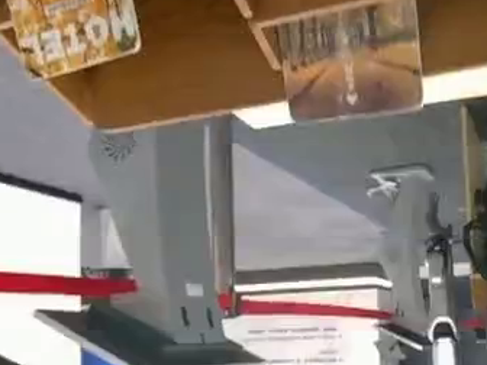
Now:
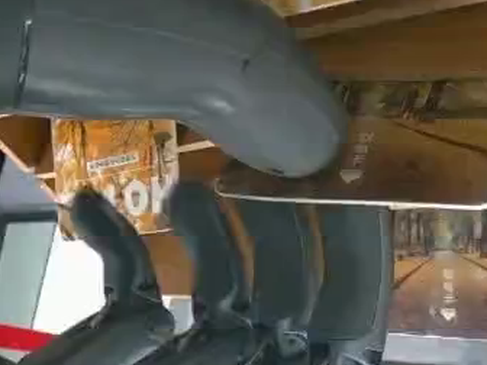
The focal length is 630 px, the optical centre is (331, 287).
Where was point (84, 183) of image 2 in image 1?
[44, 25]
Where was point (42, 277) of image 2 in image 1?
out of view
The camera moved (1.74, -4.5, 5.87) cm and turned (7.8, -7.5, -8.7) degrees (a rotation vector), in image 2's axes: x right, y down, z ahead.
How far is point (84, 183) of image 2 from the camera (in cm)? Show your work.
Same point in image 1: (44, 25)
Lens distortion: small
With the camera's turn undone = (44, 25) rotated by (-7.8, 7.5, 8.7) degrees = (181, 99)
Shift in x = 181 − 84 = 97 px
Pixels from centre = 181 − 331 = -150 px
Depth = (focal length × move right − pixels from centre × move ahead) ÷ shift = (630 × 1.74 − (-150) × 5.87) ÷ 97 = (1096.2 − (-880.5)) ÷ 97 = 1976.7 ÷ 97 = 20.4 cm
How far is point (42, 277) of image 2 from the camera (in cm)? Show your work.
Same point in image 1: out of view, so can't triangulate
Estimated depth ≈ 290.5 cm
